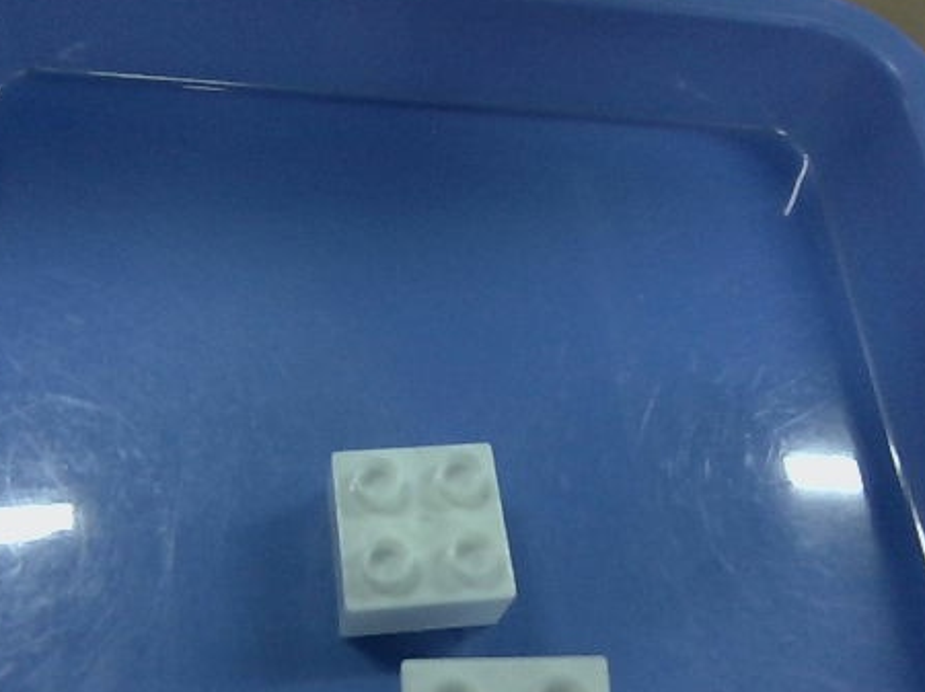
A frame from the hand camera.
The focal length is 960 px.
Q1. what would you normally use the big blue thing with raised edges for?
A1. holding or carrying things

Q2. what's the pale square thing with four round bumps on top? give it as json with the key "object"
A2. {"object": "toy building block"}

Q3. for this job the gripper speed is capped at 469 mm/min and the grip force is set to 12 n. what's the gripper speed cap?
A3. 469 mm/min

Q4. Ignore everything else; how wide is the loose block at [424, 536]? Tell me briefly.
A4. Around 32 mm across.

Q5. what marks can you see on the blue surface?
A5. it has fine, light scratches and scuffs, plus some bright glare spots.

